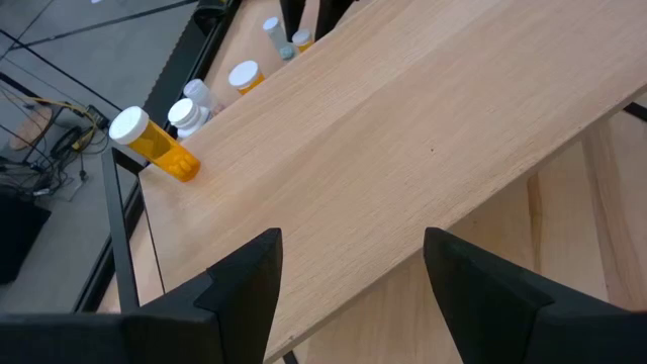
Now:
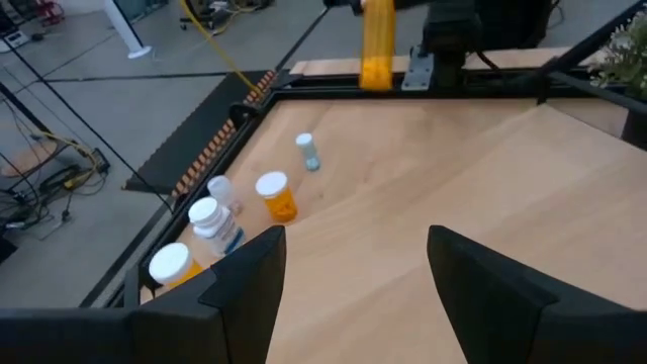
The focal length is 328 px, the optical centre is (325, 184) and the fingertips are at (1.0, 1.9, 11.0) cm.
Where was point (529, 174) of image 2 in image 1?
out of view
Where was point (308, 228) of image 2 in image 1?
[268, 84]
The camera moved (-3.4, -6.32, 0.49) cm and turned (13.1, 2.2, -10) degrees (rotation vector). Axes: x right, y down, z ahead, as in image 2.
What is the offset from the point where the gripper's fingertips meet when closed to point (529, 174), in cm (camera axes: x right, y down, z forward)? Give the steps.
Match in image 1: out of view, so can't triangulate
Estimated depth ≈ 26.5 cm
Right of the camera = (x − centre x) × depth ÷ focal length = (529 − 325) × 26.5 ÷ 328 = 16.5 cm
Down from the camera = (y − centre y) × depth ÷ focal length = (174 − 184) × 26.5 ÷ 328 = -0.8 cm
From the fingertips = (right, down, depth) − fingertips = (16.5, -0.8, 26.5) − (1.0, 1.9, 11.0) = (15.5, -2.7, 15.5) cm
Between the fingers? no
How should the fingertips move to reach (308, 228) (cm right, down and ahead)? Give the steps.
Match in image 1: (268, 84)
Lens distortion: small
With the camera's turn undone = (268, 84) rotated by (-13.1, -2.2, 10) degrees = (269, 152)
Disparity in y = 152 − 228 = -76 px
Pixels from centre = 152 − 184 = -32 px
Depth = (focal length × move down − pixels from centre × move ahead) ÷ disparity = (328 × (-6.32) − (-32) × 0.49) ÷ (-76) = (-2072.96 − (-15.68)) ÷ (-76) = -2057.28 ÷ (-76) = 27.1 cm
Right of the camera = (x − centre x) × depth ÷ focal length = (308 − 325) × 27.1 ÷ 328 = -1.4 cm
Down from the camera = (y − centre y) × depth ÷ focal length = (228 − 184) × 27.1 ÷ 328 = 3.6 cm
From the fingertips = (right, down, depth) − fingertips = (-1.4, 3.6, 27.1) − (1.0, 1.9, 11.0) = (-2.4, 1.7, 16.1) cm
Between the fingers? no
